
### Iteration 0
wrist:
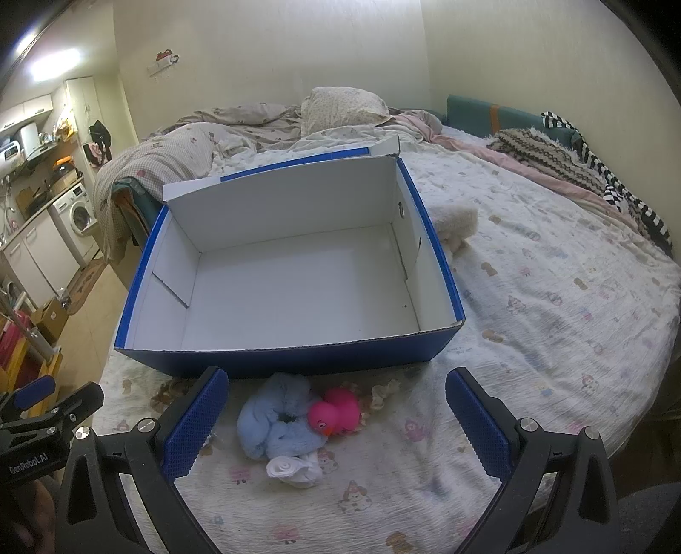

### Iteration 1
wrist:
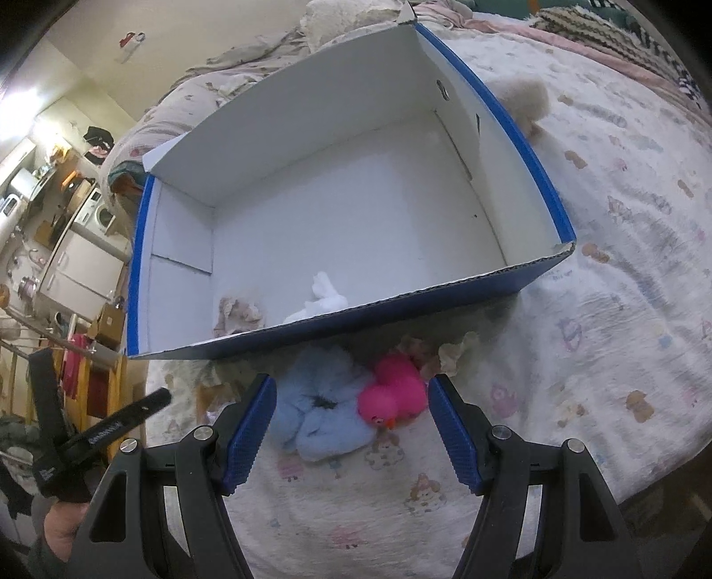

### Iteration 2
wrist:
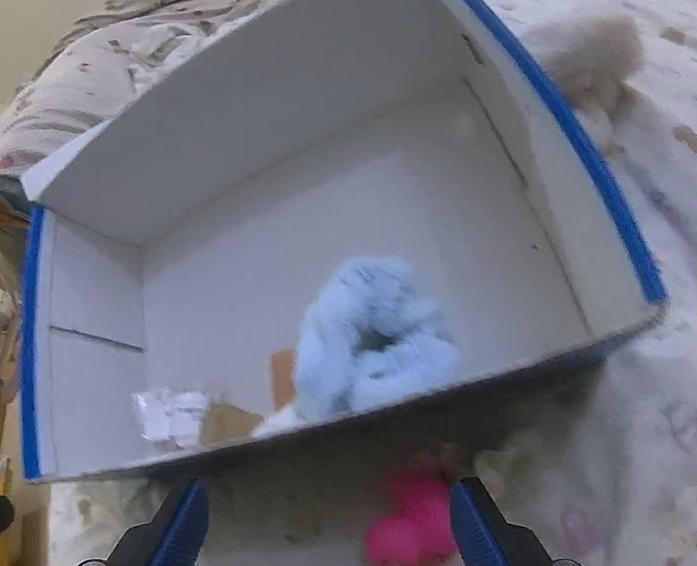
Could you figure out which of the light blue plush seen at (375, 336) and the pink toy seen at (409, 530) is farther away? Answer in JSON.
{"value": "light blue plush"}
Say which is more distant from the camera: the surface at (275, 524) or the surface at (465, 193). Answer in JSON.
{"value": "surface at (465, 193)"}
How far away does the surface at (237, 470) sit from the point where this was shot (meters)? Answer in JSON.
{"value_m": 0.259}
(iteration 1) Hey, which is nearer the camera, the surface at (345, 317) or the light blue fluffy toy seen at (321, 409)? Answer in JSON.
{"value": "surface at (345, 317)"}
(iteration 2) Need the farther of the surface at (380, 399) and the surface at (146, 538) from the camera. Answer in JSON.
{"value": "surface at (380, 399)"}
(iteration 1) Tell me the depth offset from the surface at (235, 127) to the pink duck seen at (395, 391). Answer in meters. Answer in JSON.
{"value_m": -0.057}
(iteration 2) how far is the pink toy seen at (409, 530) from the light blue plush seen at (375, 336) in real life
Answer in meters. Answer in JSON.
{"value_m": 0.098}
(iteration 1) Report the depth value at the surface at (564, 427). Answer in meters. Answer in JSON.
{"value_m": 0.137}
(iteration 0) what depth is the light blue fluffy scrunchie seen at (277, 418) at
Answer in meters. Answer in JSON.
{"value_m": 0.217}
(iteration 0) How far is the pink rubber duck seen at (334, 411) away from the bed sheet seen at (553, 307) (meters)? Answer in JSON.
{"value_m": 0.323}
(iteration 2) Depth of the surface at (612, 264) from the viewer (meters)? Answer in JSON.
{"value_m": 0.137}
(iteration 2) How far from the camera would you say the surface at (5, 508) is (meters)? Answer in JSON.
{"value_m": 0.159}
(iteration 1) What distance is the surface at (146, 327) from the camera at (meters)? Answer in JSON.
{"value_m": 0.213}
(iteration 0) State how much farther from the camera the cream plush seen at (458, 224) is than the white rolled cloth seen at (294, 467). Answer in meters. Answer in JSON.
{"value_m": 0.185}
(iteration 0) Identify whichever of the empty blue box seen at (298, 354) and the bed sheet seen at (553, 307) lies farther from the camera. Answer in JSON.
{"value": "bed sheet"}
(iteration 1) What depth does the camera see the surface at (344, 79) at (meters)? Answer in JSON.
{"value_m": 0.193}
